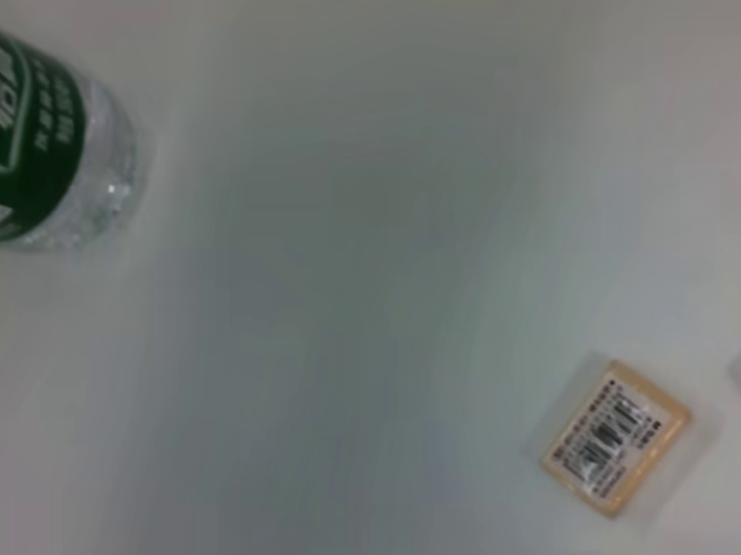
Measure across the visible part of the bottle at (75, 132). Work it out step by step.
Actual size ≈ 5.5 cm
Endpoints: (75, 69), (75, 249)
Size in pixels = 249 - 69 = 180 px
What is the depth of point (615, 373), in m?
0.192
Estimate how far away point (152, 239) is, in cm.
25.2
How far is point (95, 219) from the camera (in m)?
0.247
